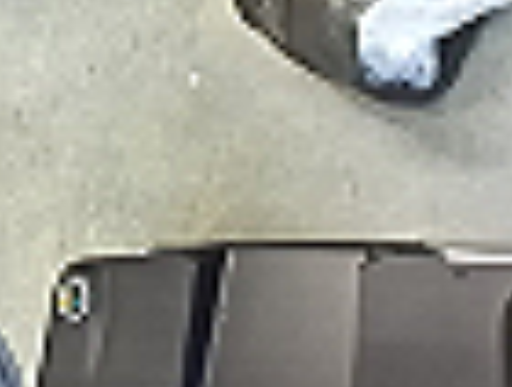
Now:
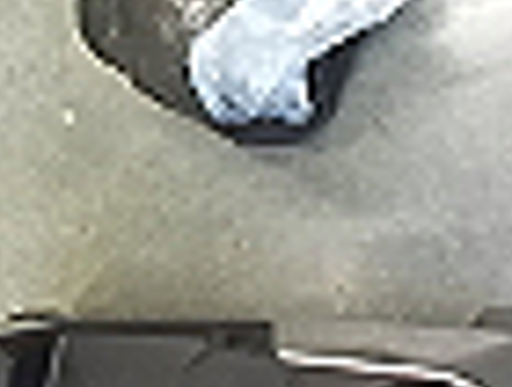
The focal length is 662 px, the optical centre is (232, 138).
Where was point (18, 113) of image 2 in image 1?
[144, 74]
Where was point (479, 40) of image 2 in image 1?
out of view
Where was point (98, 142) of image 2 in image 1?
[224, 102]
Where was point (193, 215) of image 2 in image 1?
[317, 165]
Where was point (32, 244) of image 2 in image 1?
[158, 189]
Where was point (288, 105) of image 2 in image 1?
[417, 72]
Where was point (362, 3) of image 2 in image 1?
out of view
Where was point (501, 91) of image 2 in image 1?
out of view
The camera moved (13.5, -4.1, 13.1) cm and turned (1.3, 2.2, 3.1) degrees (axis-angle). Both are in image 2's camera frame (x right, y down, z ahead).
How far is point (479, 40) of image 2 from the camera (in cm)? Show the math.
In image 1: out of view, so can't triangulate
Depth by eye ≈ 66.3 cm
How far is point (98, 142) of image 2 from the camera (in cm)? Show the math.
In image 1: (224, 102)
Lens distortion: small
Without the rotation = (224, 102) rotated by (-1.3, -2.2, -3.1) degrees = (197, 118)
Shift in x = 197 - 98 = 99 px
Pixels from centre = 197 - 232 = -35 px
Depth = (focal length · move right - pixels from centre · move ahead) / shift = (662 · 13.5 - (-35) · 13.1) / 99 = (8937 - (-458.5)) / 99 = 9395.5 / 99 = 94.9 cm
